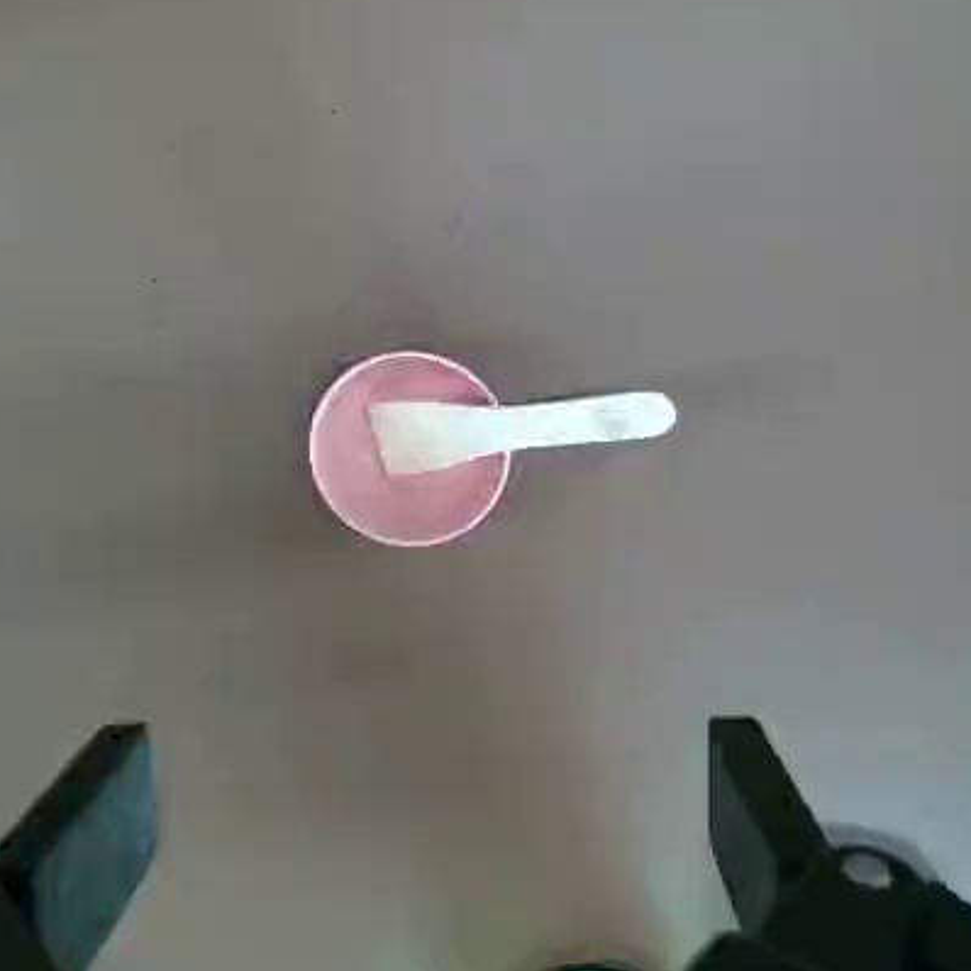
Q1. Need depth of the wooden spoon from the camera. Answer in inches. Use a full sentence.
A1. The distance from the camera to the wooden spoon comes out to 20.7 inches.

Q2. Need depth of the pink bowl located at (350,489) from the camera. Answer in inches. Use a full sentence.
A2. The distance from the camera to the pink bowl comes out to 23.1 inches.

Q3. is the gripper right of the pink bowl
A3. Yes

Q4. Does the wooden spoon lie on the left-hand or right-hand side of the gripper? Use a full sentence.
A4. The lateral correction needed for the wooden spoon is to the right.

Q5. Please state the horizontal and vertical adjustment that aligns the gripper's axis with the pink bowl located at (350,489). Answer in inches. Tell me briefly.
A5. Move 3.2 inches to the left and 2.1 inches down.

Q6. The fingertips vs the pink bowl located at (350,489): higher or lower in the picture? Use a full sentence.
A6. The fingertips are lower in the picture.

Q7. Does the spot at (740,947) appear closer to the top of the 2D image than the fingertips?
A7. No.

